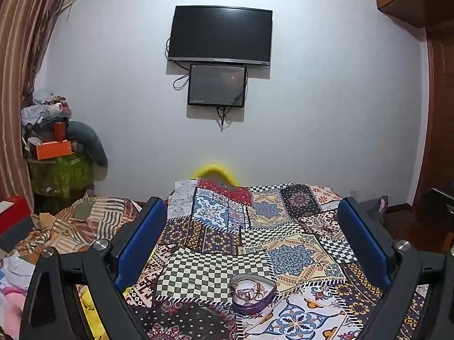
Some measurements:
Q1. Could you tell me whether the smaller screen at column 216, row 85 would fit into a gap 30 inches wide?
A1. Yes.

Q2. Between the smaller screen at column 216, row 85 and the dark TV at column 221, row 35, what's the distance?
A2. 14.4 inches.

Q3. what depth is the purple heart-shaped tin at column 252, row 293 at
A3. 14.3 inches.

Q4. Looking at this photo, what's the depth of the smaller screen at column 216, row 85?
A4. 56.6 inches.

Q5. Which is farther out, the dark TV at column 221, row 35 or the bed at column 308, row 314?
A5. The dark TV.

